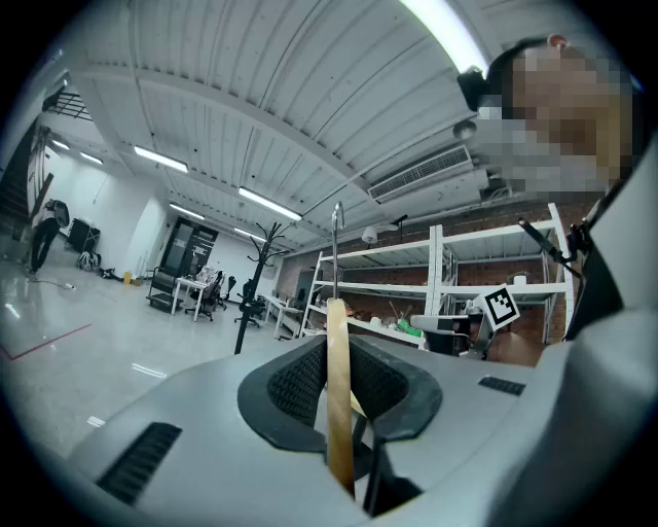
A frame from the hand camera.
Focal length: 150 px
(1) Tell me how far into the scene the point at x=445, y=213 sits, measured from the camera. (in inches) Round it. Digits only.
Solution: 67
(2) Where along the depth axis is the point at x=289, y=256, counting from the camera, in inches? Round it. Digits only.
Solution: 243
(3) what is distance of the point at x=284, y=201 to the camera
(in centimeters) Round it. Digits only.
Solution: 310
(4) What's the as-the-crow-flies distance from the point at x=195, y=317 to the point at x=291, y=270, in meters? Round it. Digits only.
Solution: 3.48
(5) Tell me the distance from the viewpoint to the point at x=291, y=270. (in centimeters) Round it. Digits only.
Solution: 560
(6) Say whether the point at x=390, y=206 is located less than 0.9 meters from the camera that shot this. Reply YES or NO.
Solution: NO
